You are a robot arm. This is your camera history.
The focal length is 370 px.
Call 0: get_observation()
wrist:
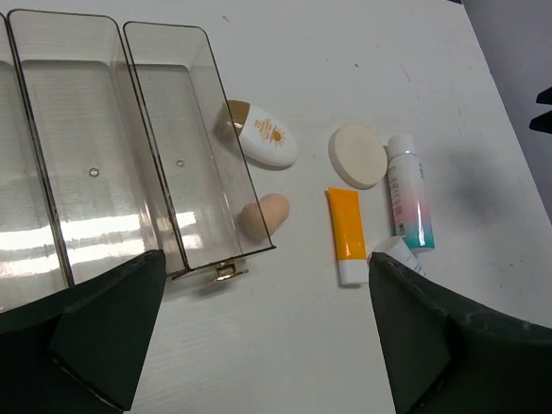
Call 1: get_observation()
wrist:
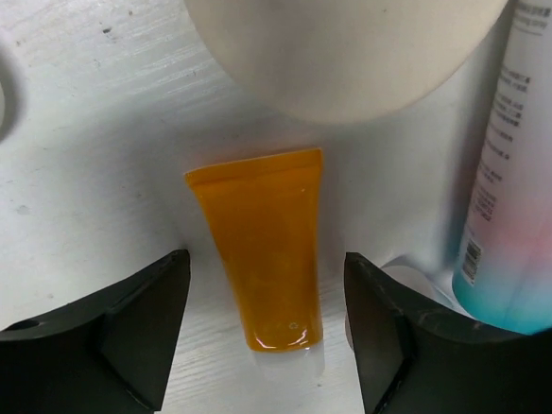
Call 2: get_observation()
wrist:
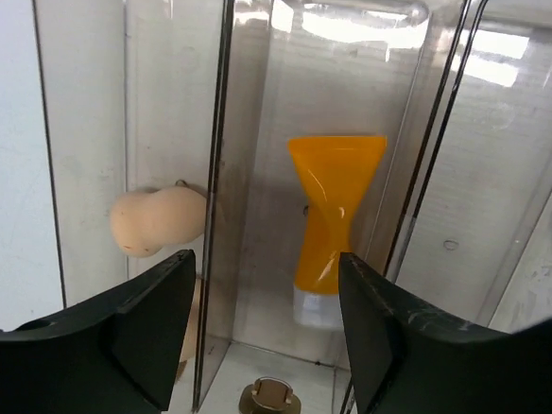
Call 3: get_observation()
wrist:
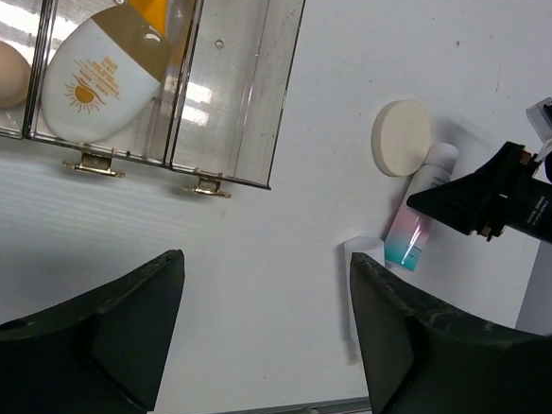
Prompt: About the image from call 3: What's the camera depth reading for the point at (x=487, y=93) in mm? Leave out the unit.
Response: 523

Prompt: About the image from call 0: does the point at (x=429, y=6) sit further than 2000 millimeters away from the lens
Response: No.

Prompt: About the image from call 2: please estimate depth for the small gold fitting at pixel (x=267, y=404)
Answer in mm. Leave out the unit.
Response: 217

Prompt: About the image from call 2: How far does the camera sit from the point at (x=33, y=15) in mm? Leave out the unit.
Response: 206

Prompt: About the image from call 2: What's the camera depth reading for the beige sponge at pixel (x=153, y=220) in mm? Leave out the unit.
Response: 194

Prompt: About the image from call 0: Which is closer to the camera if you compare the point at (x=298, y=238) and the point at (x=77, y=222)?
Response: point at (x=77, y=222)

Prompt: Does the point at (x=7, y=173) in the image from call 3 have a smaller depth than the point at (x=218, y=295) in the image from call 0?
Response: Yes.

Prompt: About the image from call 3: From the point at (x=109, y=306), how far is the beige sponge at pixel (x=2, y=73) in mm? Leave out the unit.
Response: 187

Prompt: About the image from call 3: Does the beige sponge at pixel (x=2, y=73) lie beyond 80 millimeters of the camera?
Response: Yes.

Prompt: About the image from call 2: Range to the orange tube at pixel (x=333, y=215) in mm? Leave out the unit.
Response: 171

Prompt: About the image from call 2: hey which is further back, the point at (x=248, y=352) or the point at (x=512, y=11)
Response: point at (x=248, y=352)

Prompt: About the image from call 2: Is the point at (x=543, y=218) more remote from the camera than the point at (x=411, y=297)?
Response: Yes.

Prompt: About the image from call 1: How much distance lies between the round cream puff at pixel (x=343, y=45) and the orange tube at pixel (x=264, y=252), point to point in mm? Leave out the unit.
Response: 73

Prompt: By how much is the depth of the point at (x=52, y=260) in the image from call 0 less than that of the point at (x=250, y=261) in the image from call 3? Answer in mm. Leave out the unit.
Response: 69

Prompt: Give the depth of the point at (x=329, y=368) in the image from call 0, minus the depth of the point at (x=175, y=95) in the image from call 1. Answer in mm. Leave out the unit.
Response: 272

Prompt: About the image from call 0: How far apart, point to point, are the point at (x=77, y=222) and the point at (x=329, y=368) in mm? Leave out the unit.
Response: 284

